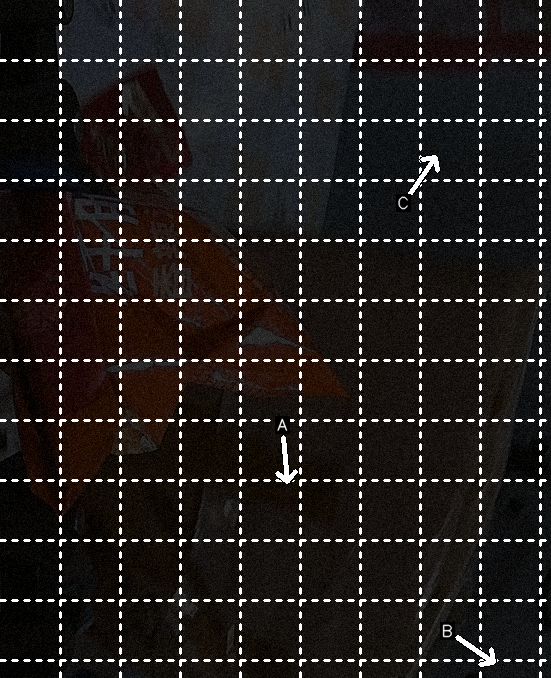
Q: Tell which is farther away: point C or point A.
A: point C
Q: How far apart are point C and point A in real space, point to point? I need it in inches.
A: 44.0 inches
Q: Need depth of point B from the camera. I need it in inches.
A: 46.7 inches
